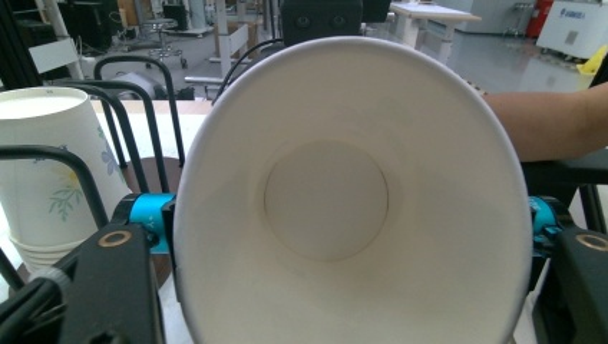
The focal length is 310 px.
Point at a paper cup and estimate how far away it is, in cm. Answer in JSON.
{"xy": [344, 208], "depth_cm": 11.5}
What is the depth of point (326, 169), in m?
0.113
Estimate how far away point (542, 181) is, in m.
0.356
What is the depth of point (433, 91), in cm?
7.5
